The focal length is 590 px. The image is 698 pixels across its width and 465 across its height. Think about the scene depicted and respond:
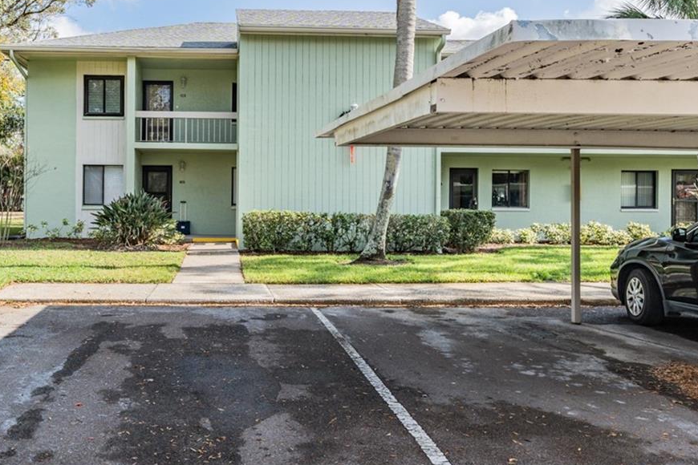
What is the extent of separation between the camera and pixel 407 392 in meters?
5.26

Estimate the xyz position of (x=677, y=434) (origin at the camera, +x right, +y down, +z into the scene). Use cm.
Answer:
(221, 138, 468)

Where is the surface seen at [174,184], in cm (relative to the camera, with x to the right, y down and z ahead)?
(-585, -159, 1884)

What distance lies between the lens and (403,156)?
1701 centimetres

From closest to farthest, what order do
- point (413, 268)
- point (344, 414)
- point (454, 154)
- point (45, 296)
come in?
point (344, 414) < point (45, 296) < point (413, 268) < point (454, 154)

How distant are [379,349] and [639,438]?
261 centimetres

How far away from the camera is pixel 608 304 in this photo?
9.98m

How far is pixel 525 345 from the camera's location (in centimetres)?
710

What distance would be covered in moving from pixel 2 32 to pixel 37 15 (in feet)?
6.20

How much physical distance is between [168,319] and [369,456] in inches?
173

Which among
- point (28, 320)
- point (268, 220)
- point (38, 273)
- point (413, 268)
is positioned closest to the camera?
point (28, 320)

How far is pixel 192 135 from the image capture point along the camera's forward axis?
17.5m

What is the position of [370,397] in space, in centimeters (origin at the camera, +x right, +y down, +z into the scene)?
(13, 134, 507)

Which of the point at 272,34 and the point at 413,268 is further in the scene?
the point at 272,34

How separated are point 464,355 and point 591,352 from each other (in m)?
1.44

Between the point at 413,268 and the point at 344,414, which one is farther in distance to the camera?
the point at 413,268

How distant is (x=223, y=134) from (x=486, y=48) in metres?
15.0

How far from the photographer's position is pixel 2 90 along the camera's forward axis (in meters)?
11.1

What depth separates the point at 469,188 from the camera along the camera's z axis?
2070 centimetres

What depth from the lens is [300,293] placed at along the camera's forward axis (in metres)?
9.57

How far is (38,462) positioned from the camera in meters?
3.45

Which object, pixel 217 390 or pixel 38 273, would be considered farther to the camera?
pixel 38 273

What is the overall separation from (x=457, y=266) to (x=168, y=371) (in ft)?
28.9
